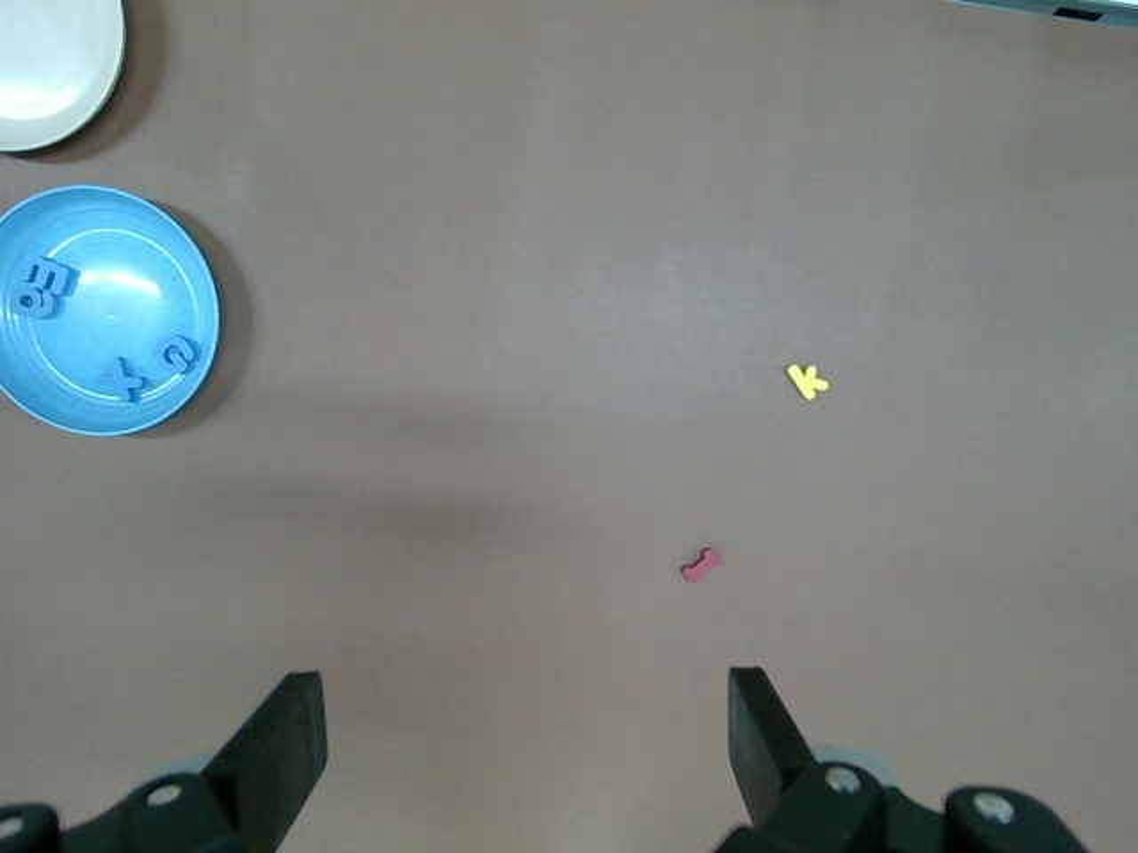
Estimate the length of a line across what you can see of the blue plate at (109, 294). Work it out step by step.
True size ~ 19.6 cm
Edge pixels: (110, 189), (110, 434)
Size in the image = 434 - 189 = 245 px
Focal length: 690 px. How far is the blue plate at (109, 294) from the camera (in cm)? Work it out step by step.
Depth = focal length * true size / size in the image = 690 * 19.6 / 245 = 55.2 cm
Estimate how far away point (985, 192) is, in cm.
57.7
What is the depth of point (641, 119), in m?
0.566
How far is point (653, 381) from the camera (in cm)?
58.8
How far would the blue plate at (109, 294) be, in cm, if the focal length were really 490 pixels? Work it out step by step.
Depth = focal length * true size / size in the image = 490 * 19.6 / 245 = 39.2 cm
